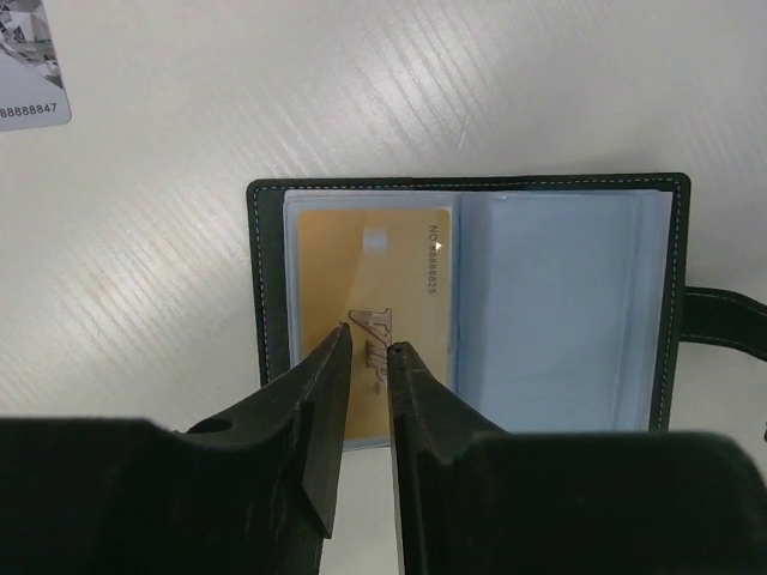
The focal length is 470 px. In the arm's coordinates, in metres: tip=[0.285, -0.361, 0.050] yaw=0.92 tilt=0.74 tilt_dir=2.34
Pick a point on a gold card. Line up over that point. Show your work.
Gold card: pixel (374, 266)
Spot straight below the gripper: (360, 336)
Gap right in the image ≈ 0.006 m
Gap up in the image ≈ 0.026 m
Image right, in the arm's axes = (cos(yaw), sin(yaw)) = (cos(0.92), sin(0.92)) = (0.606, 0.796)
Image up, in the arm's axes = (-sin(yaw), cos(yaw)) = (-0.796, 0.606)
Move = gap right · image right + gap up · image up = 0.006 · (0.606, 0.796) + 0.026 · (-0.796, 0.606) = (-0.017, 0.021) m
Goal = tip + move = (0.285, -0.361) + (-0.017, 0.021) = (0.268, -0.340) m
Length of the move = √((-0.017)² + 0.021²) = 0.027 m
Lined up already (within 0.02 m)? 0.027 ≥ 0.02, so no
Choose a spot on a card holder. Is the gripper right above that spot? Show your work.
Card holder: pixel (563, 334)
Spot straight below the gripper: (360, 336)
Gap right in the image ≈ 0.079 m
Gap up in the image ≈ -0.001 m
Image right, in the arm's axes = (cos(yaw), sin(yaw)) = (cos(0.92), sin(0.92)) = (0.606, 0.796)
Image up, in the arm's axes = (-sin(yaw), cos(yaw)) = (-0.796, 0.606)
Move = gap right · image right + gap up · image up = 0.079 · (0.606, 0.796) + (-0.001) · (-0.796, 0.606) = (0.049, 0.062) m
Goal = tip + move = (0.285, -0.361) + (0.049, 0.062) = (0.334, -0.299) m
Length of the move = √(0.049² + 0.062²) = 0.079 m
Lined up (within 0.02 m)? 0.079 ≥ 0.02, so no
